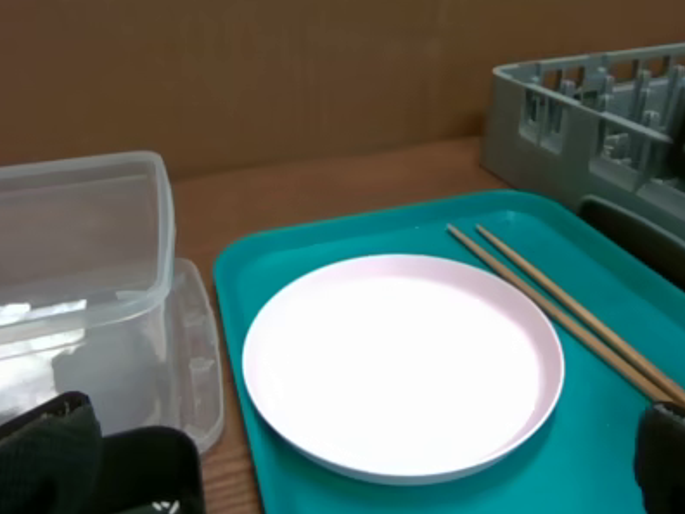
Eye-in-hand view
From the hand's current position, the thin wooden chopstick located at (620, 345) is to the right.
The gripper's remaining advance to be level with the plate located at (405, 355) is 20.8 cm.
The thin wooden chopstick located at (620, 345) lies ahead of the gripper tips, along the gripper axis, by 21.4 cm.
